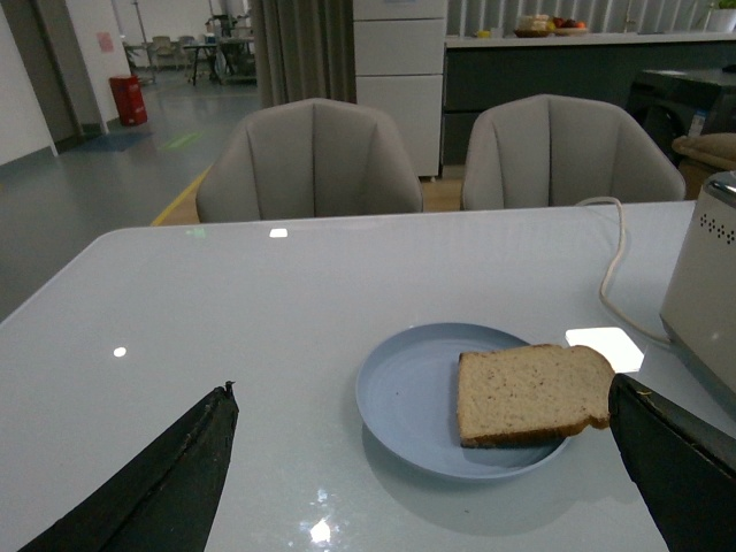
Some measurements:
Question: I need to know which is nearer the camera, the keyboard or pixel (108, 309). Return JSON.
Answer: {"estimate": null}

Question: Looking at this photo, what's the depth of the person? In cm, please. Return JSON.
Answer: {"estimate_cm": null}

Question: plate visible? Return JSON.
Answer: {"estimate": true}

